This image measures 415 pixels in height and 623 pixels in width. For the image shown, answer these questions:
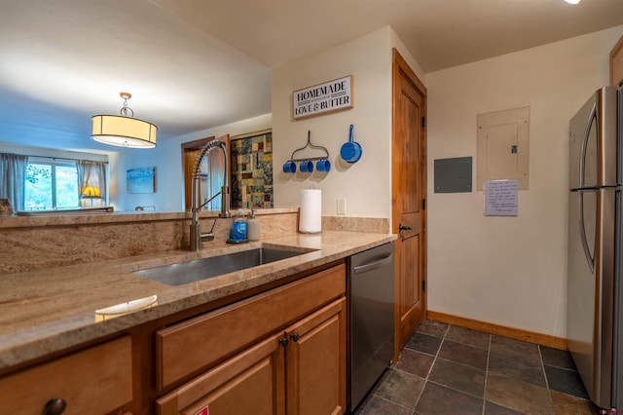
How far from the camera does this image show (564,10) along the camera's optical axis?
5.49ft

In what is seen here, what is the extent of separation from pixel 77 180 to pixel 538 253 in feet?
25.2

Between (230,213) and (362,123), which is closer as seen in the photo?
(230,213)

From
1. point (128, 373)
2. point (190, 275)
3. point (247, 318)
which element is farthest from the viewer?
point (190, 275)

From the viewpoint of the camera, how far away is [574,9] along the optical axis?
5.47ft

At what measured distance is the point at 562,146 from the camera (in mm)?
2016

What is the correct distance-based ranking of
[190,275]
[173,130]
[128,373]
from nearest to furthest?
[128,373], [190,275], [173,130]

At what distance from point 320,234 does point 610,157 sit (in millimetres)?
1567

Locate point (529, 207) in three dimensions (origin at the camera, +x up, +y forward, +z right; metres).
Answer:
(0.00, 2.13, 1.67)

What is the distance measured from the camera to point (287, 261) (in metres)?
1.06

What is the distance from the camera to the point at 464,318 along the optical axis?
93.1 inches

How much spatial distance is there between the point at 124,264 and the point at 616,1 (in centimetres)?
288

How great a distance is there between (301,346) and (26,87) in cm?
369

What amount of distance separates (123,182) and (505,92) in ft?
22.4

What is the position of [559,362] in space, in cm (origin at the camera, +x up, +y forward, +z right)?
(-103, 184, 165)

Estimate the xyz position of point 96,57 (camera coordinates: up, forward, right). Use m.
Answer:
(1.19, 2.21, -1.71)

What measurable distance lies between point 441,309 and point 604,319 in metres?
1.19

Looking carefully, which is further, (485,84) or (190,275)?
(485,84)

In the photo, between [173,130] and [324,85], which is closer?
[324,85]

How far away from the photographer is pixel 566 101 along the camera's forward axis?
1996mm

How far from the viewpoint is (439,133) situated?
246cm

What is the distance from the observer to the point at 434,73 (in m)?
2.49

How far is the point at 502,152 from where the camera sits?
2207 mm
